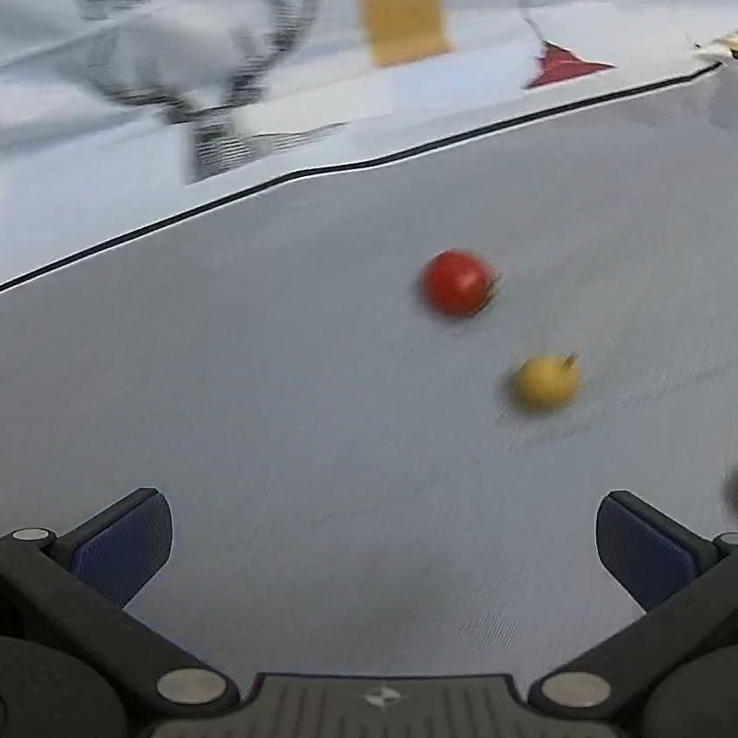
- Going by the picture, should the yellow fruit at column 546, row 381 be shifted left or right to make it more off-centre?
- Right.
- If the yellow fruit at column 546, row 381 gets towed away from the middle of the image, which side goes last, left or right?
- Left.
